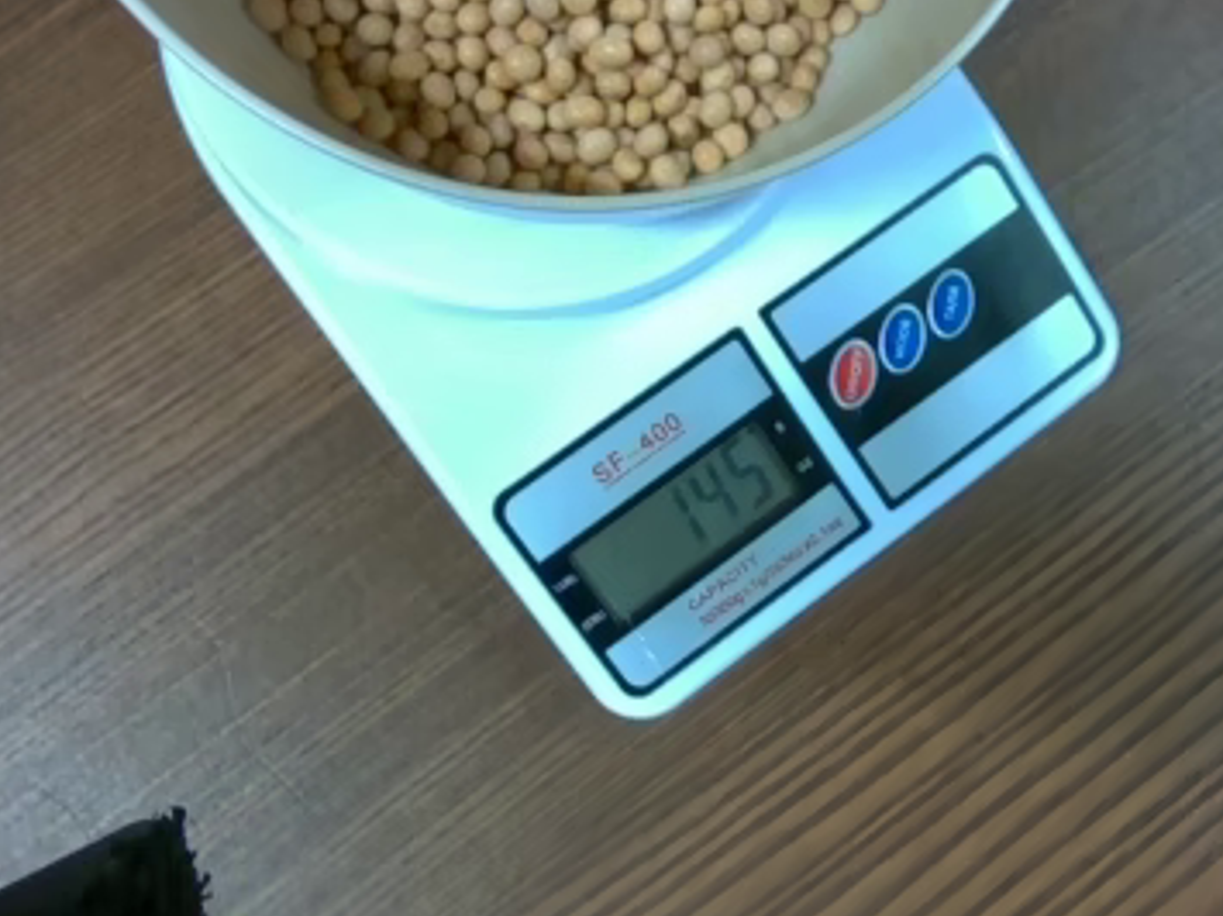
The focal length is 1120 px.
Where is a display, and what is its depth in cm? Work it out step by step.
Position in the image: (732, 487)
Opposite edges: (595, 590), (778, 455)
Apparent size = sqrt((778 - 595)^2 + (590 - 455)^2) = 227 px
Physical size ≈ 5.1 cm
Distance = focal length * physical size / apparent size = 1120 * 5.1 / 227 = 25.2 cm
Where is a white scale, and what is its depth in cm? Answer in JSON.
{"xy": [794, 352], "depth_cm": 25.3}
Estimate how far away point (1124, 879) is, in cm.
28.3
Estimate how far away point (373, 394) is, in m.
0.236
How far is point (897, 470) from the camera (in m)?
0.261
